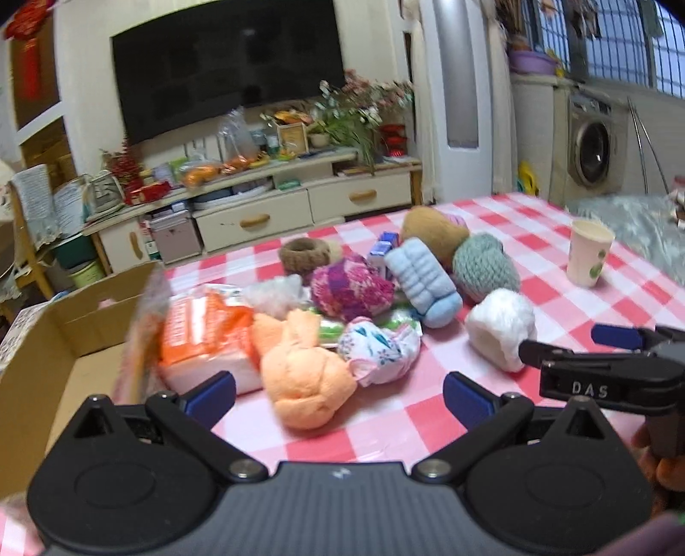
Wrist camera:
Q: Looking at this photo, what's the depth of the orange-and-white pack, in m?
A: about 0.253 meters
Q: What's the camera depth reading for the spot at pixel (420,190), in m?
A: about 1.492 meters
